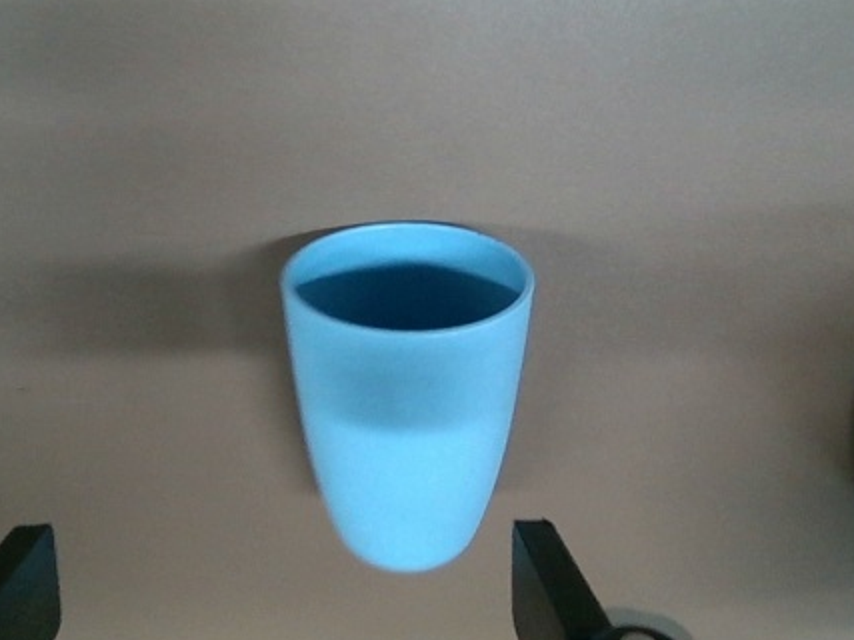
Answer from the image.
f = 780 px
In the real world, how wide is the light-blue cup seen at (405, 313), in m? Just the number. 0.07
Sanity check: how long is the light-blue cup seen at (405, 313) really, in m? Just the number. 0.12
